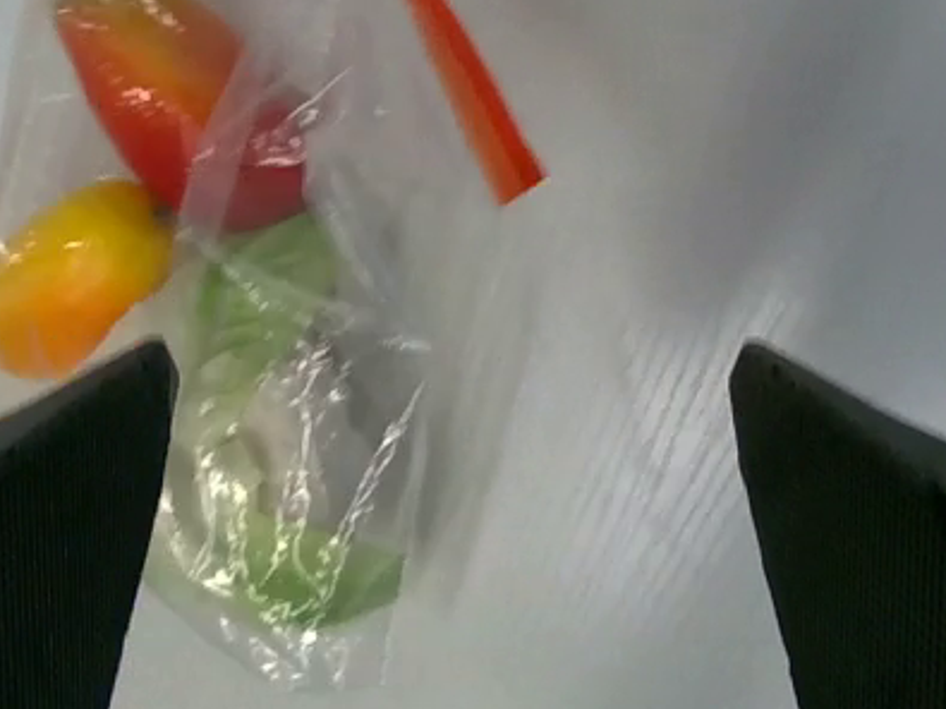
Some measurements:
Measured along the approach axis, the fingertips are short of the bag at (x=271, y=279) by 11.6 centimetres.
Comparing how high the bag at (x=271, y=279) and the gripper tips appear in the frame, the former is higher.
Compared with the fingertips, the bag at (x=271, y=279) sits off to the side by 5.6 centimetres left.
